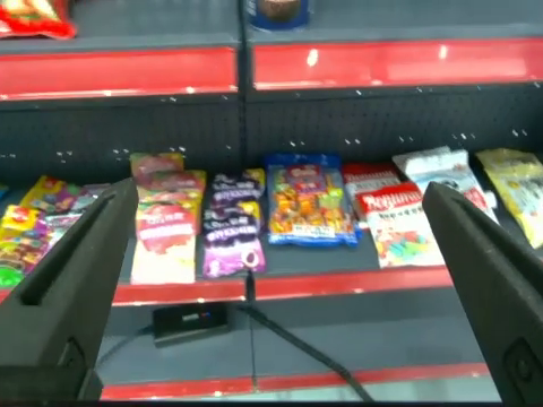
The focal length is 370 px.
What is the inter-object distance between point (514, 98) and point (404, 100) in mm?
239

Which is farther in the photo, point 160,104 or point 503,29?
point 160,104

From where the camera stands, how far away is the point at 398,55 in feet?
1.200

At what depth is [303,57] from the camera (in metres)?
0.358

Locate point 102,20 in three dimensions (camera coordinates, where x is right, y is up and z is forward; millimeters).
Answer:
(-179, 192, 386)

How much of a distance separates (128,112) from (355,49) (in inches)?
19.79

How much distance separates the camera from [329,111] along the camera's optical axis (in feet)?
2.491

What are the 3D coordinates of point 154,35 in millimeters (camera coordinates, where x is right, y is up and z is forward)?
(-115, 164, 360)

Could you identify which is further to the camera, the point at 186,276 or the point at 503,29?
the point at 186,276

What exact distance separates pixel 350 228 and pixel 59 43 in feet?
1.733

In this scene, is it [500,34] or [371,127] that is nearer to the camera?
[500,34]

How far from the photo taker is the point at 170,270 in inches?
25.14

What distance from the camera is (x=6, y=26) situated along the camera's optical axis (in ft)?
1.148

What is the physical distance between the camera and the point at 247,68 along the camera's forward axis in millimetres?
362

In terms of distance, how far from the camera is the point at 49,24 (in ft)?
1.153

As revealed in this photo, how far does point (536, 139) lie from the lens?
0.886m

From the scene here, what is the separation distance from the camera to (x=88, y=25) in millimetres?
379

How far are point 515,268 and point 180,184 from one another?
28.21 inches

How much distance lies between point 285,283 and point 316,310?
407 mm

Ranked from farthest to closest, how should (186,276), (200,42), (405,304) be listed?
(405,304)
(186,276)
(200,42)

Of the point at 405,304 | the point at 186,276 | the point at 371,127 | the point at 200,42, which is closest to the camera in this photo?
the point at 200,42

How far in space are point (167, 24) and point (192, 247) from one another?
38.8 centimetres

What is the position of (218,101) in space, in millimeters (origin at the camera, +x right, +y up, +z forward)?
(-104, 195, 715)
